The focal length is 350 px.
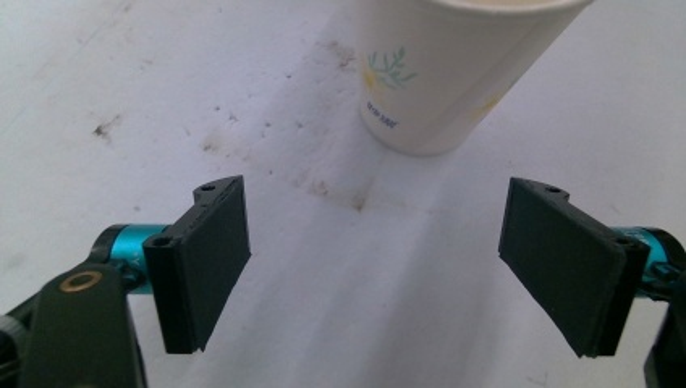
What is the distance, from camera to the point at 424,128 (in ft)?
0.42

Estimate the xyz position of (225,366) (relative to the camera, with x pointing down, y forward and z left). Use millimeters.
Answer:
(60, 121, 41)

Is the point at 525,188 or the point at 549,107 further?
the point at 549,107

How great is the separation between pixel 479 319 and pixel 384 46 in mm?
99

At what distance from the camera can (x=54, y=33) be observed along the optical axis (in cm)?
17.9

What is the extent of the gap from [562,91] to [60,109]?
236 mm

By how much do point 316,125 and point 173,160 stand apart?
6.4 centimetres

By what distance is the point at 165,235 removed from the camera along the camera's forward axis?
0.238 feet

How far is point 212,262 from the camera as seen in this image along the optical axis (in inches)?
3.24

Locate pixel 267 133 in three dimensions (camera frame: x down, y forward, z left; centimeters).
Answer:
(-2.7, 15.7, 3.4)

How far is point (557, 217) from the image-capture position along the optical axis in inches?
3.18

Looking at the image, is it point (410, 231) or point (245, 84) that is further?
point (245, 84)

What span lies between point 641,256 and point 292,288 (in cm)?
10.3

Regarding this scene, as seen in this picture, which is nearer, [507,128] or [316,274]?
[316,274]

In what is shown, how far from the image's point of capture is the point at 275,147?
0.505ft

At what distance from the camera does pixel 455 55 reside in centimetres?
9.0

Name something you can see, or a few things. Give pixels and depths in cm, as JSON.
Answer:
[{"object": "cup", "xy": [453, 73], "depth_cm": 9.7}]

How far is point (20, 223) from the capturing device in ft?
0.46
